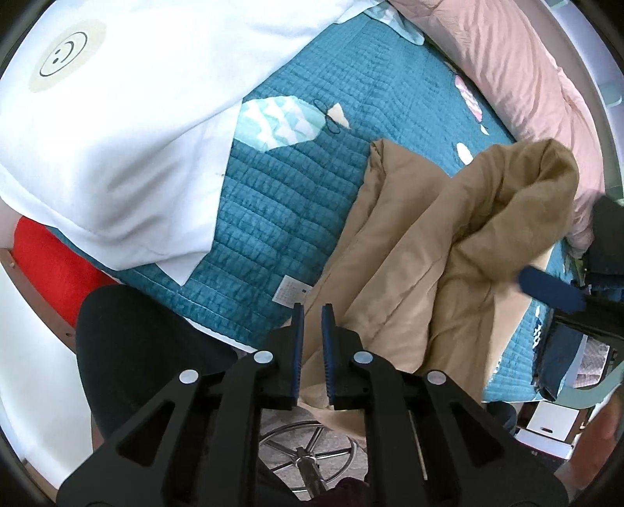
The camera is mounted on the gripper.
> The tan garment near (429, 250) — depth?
13.9cm
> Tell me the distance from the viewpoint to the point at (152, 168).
14.0cm
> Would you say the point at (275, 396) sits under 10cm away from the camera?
yes
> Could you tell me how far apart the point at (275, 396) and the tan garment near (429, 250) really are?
12.3cm
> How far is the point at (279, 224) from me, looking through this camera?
20.2cm
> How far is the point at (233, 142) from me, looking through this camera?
19.2cm
